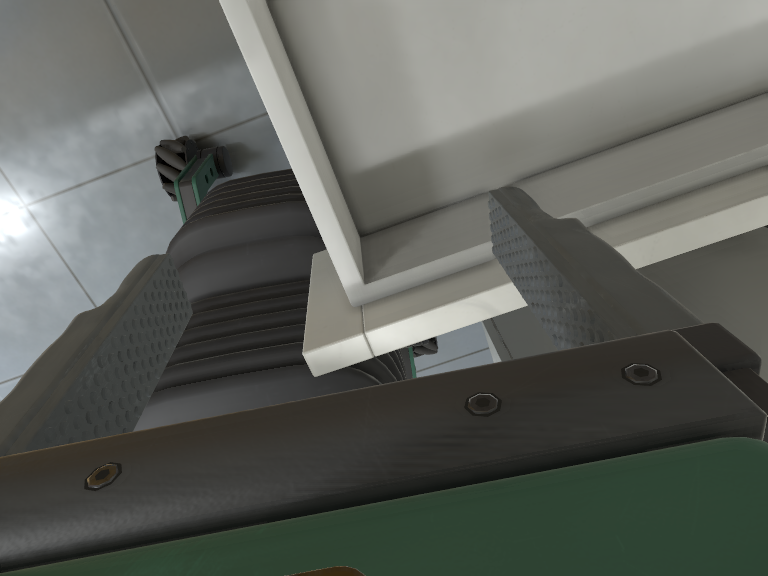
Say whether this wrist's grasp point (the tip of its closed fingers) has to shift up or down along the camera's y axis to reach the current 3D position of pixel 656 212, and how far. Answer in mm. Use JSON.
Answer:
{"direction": "up", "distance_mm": 29}

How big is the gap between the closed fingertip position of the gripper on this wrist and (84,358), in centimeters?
8.6

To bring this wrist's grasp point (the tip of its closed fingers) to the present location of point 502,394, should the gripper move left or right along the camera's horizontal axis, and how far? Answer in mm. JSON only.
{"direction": "right", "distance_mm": 32}

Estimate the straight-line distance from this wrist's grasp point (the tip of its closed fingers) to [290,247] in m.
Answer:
0.436

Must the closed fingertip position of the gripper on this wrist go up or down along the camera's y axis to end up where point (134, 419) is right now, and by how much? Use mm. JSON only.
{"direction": "down", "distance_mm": 46}

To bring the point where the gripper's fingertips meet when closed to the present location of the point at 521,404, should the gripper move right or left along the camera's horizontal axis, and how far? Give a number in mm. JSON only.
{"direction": "right", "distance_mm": 34}

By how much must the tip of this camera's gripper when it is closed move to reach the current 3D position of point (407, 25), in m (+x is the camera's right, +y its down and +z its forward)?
(0.031, -0.146, 0.135)

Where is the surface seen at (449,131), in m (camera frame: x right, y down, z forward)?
(0.043, -0.103, 0.350)

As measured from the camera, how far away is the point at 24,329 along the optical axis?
4.024ft

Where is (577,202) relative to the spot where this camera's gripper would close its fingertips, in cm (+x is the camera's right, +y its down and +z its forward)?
(12.9, -3.8, 12.4)

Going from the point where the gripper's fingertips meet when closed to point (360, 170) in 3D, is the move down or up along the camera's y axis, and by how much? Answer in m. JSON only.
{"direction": "up", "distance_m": 0.067}

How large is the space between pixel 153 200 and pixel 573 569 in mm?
1199

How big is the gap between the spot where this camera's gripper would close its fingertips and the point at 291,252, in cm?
43.5

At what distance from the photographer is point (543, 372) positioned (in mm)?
72

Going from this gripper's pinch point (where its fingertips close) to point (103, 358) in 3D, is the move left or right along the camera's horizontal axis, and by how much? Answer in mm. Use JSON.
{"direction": "left", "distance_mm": 50}

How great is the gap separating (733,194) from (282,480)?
11.94 inches

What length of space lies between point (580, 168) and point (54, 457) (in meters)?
0.343

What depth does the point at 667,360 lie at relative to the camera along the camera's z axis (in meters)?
0.070

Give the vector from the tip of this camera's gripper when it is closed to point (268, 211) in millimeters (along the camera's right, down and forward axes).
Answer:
(-116, -76, 427)

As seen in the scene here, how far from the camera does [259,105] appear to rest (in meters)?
1.049
